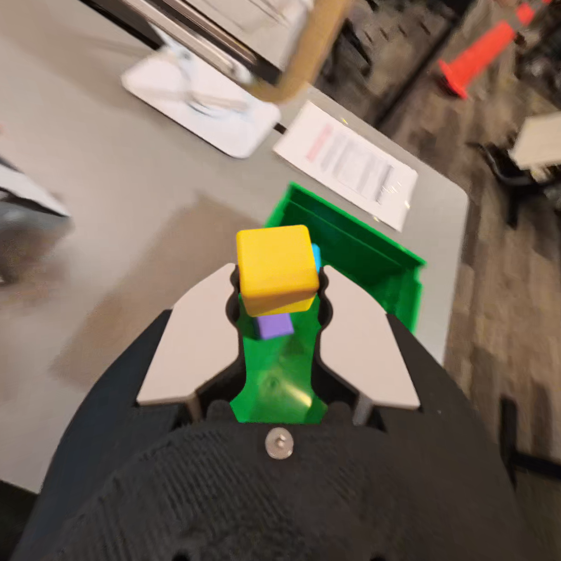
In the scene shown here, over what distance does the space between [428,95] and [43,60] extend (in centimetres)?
265.6

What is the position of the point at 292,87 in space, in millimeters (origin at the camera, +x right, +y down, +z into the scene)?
(13, -222, 271)

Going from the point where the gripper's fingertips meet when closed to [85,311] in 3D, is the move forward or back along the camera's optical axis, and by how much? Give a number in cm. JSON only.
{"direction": "forward", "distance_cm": 12.9}

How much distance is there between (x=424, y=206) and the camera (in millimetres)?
504

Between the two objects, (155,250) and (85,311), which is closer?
(85,311)

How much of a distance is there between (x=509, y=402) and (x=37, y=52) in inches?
82.53

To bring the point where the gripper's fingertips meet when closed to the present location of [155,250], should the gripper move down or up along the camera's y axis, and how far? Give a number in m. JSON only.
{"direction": "up", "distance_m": 0.033}

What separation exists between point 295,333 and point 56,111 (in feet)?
1.53

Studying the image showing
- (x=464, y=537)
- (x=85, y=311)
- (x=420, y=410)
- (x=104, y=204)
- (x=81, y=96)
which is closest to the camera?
(x=464, y=537)

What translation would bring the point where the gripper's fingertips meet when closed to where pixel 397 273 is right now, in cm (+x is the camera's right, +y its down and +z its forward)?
(17.3, -0.4, 20.3)

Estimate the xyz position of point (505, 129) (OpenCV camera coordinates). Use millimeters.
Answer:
(2151, -1441, 2251)

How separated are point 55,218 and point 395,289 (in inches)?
18.02

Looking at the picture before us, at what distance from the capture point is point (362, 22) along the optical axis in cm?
209.5

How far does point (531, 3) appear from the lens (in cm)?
171.5

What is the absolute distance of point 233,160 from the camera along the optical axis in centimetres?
39.9

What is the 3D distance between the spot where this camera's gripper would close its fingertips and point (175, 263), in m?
0.23

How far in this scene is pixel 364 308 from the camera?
96 mm

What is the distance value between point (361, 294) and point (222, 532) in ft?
0.29

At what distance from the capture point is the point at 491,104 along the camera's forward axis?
2326 mm

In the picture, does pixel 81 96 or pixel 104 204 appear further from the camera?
pixel 81 96

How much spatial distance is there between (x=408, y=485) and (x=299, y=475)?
0.02 m

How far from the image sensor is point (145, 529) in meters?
0.04

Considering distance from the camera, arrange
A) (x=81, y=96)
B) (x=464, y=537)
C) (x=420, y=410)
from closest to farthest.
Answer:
1. (x=464, y=537)
2. (x=420, y=410)
3. (x=81, y=96)

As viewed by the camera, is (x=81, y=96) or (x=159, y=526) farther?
(x=81, y=96)

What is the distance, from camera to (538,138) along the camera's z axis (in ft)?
5.62

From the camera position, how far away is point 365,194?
18.30 inches

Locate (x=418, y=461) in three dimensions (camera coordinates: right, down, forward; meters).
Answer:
(0.028, 0.037, 0.048)
